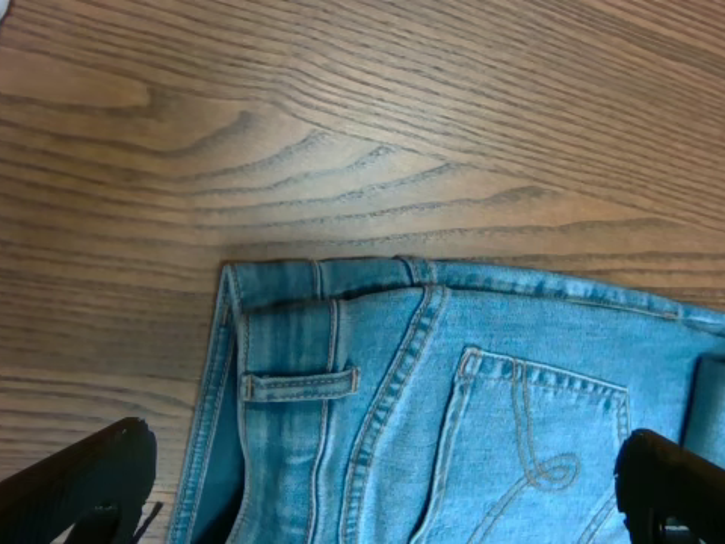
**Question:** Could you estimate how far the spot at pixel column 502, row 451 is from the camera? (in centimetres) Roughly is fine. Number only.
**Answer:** 25

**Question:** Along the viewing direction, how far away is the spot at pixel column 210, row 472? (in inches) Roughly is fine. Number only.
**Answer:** 9

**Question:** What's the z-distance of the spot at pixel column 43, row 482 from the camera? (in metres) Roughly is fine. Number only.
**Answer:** 0.07

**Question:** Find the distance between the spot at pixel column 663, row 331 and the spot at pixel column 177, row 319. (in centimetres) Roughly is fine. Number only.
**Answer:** 26

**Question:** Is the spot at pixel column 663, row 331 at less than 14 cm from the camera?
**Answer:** No

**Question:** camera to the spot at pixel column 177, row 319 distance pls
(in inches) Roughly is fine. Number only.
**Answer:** 9

